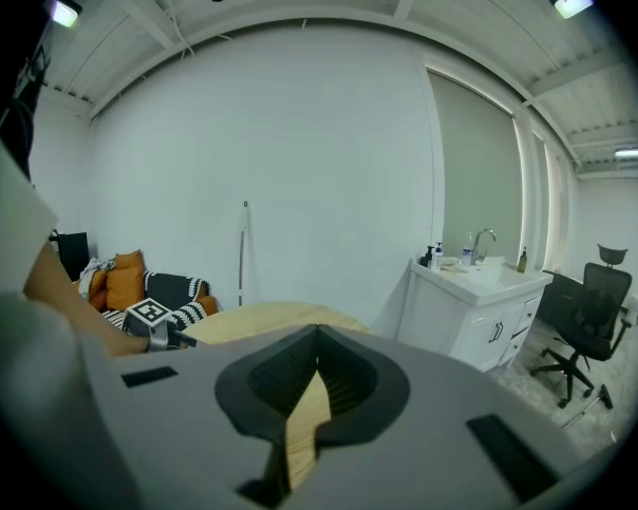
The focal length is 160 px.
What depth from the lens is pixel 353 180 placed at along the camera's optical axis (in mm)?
805

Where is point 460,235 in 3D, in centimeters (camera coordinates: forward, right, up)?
(96.9, 107.2, 13.6)

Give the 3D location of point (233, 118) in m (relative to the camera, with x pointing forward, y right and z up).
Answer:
(0.730, -0.533, 0.836)

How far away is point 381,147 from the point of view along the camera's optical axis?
75.9cm

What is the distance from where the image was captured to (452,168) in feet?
2.844

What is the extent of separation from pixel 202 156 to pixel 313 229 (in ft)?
2.827

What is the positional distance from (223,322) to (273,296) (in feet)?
1.653

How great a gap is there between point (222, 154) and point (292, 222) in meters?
0.614

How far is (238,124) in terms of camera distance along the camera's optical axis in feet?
2.424

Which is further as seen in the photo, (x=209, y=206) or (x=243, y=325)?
(x=209, y=206)

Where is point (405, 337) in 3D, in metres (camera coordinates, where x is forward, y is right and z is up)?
(0.919, 0.566, -0.552)

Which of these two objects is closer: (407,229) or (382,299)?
(407,229)

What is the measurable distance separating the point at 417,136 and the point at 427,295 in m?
0.936

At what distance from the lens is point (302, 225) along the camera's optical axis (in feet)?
2.827

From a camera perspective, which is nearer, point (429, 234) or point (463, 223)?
point (429, 234)

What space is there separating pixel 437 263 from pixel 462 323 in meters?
0.355

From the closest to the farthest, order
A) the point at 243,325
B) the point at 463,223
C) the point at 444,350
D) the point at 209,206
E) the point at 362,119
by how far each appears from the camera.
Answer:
the point at 243,325 < the point at 444,350 < the point at 362,119 < the point at 209,206 < the point at 463,223

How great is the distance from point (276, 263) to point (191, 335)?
0.587 m

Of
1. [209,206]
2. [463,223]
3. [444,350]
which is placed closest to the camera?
[444,350]

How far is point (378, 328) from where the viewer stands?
3.246 feet

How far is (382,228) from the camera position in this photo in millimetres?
855

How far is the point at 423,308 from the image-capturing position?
2.514ft

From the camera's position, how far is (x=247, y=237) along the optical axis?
88.2 cm
